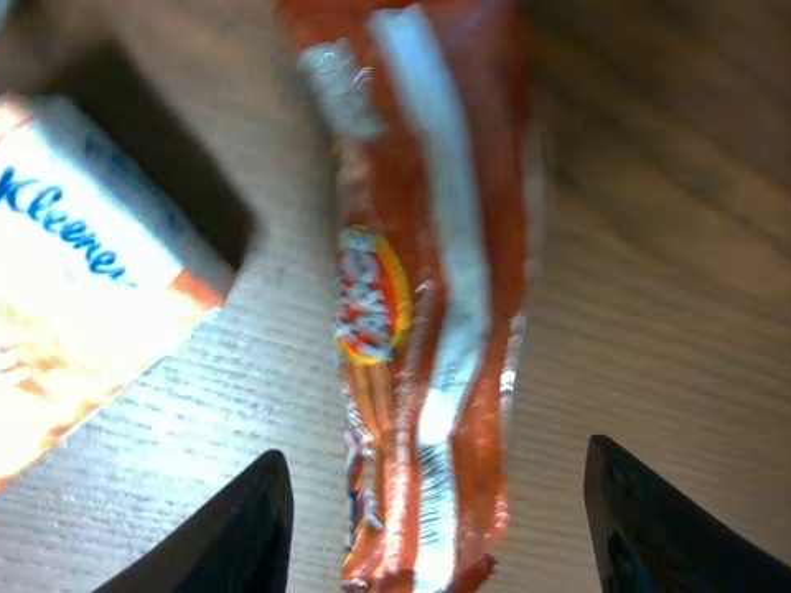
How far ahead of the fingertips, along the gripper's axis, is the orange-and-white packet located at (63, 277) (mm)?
roughly 20 millimeters
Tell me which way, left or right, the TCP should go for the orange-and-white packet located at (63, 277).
left
